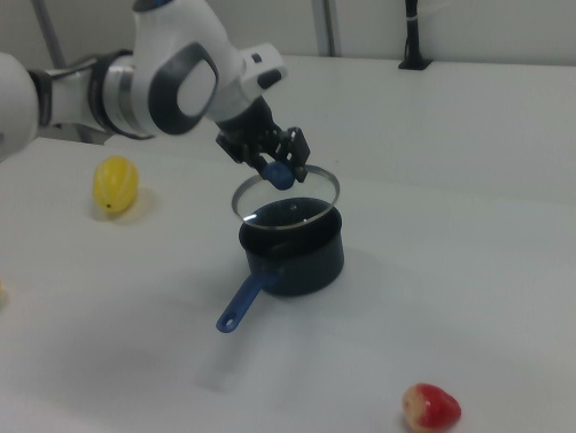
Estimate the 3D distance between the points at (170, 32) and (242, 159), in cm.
29.5
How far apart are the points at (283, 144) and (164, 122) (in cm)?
25.2
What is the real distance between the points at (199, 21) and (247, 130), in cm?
17.4
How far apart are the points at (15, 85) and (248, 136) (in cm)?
37.5
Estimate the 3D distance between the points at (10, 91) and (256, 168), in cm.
48.4
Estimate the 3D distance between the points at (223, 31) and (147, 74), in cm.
12.7
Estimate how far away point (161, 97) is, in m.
0.78
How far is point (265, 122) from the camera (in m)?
0.95
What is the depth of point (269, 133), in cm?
96.4
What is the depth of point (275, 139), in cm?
96.9
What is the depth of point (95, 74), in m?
0.82
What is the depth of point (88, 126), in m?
0.85
